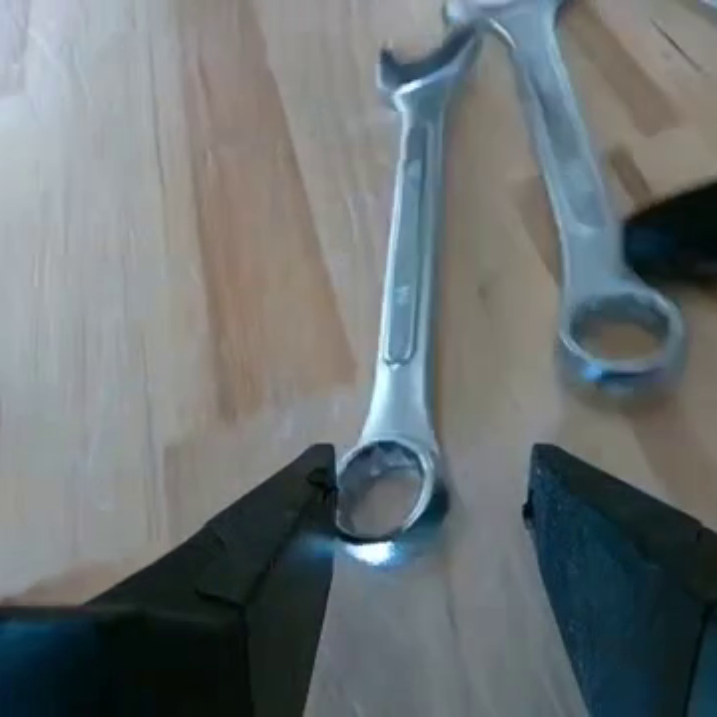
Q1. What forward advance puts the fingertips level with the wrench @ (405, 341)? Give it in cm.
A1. Approximately 3 cm.

